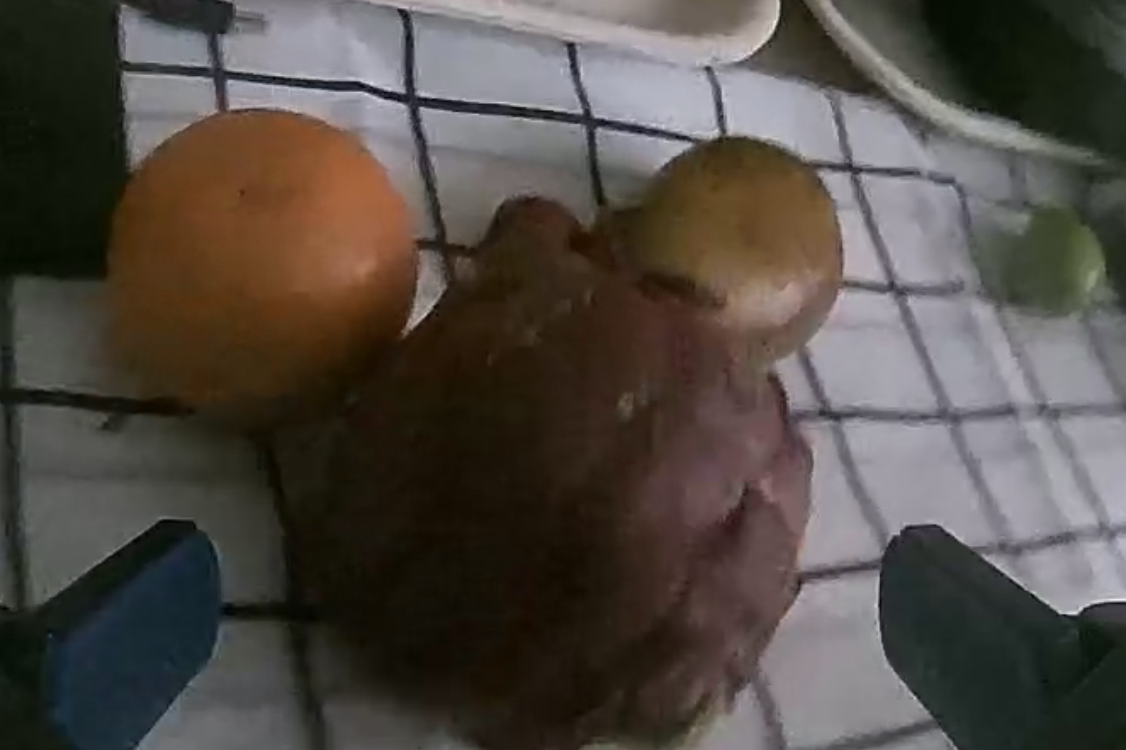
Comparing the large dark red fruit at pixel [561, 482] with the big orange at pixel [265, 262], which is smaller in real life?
the big orange
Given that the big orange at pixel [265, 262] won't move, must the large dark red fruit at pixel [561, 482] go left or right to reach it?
left
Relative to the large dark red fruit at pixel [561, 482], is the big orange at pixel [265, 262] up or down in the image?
up
